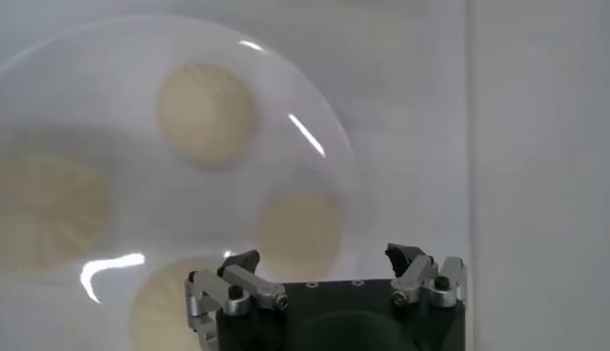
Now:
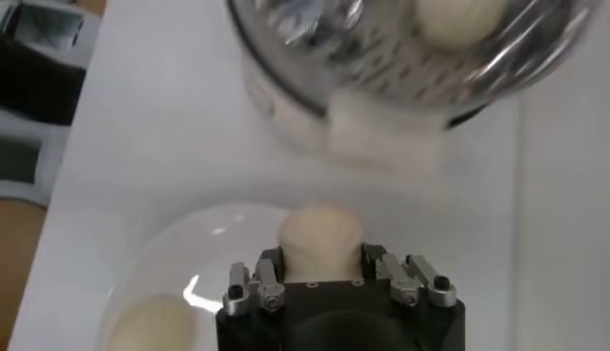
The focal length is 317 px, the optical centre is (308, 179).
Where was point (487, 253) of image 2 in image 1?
[448, 95]
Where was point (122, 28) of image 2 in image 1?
out of view
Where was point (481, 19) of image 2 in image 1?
out of view
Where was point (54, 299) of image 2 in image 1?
out of view
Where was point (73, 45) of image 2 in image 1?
out of view
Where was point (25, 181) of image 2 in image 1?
out of view
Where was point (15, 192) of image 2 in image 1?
out of view
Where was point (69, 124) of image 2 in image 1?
out of view
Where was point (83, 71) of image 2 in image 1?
out of view
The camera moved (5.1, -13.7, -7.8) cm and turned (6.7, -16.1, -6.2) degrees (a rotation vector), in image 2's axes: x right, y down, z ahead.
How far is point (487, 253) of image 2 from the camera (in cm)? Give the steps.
Same point in image 1: (448, 95)
Lens distortion: small
With the camera's turn undone = (448, 95) rotated by (-6.7, 16.1, 6.2) degrees = (576, 145)
Parallax in y = 145 - 253 = -108 px
Pixels from centre = 145 - 179 = -34 px
Depth = (focal length * move down - pixels from centre * move ahead) / parallax = (317 * (-13.7) - (-34) * (-7.8)) / (-108) = (-4342.9 - 265.2) / (-108) = -4608.1 / (-108) = 42.7 cm
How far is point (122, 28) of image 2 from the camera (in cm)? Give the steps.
Same point in image 1: out of view, so can't triangulate
Depth ~ 40.6 cm
